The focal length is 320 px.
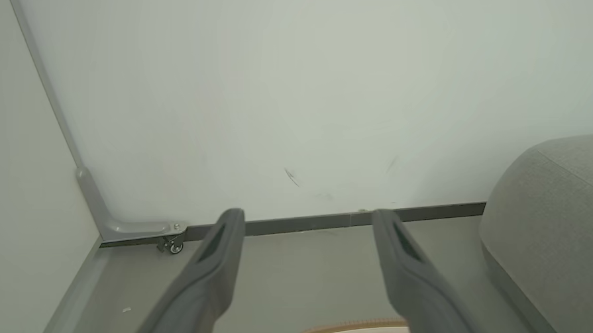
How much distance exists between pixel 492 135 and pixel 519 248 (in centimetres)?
37.6

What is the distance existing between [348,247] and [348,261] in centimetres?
5.7

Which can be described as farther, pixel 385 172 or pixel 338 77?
pixel 385 172

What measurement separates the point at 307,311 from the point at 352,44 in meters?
0.59

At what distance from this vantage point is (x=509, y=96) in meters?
0.78

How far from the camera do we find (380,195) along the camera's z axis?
2.961 feet

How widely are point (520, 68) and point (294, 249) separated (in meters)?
0.72

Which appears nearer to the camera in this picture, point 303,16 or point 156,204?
point 303,16

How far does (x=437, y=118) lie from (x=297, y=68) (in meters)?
0.37

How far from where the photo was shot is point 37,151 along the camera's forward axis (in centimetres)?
65.3

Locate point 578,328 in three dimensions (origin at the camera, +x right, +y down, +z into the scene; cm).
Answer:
(42.7, 24.3, 43.0)

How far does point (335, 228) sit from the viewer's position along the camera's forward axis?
0.94m

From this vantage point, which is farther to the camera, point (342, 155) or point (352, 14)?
point (342, 155)

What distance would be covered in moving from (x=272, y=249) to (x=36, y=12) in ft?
2.36

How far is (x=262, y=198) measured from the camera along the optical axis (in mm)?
880

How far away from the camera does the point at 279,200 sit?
2.914 feet

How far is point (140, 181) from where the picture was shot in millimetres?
828

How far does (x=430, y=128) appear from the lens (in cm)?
81.8

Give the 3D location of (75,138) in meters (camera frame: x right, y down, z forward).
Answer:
(-0.509, -0.065, 0.772)

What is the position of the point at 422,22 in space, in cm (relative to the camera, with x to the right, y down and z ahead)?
(27.0, -31.0, 70.2)

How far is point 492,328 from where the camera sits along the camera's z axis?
24.09 inches
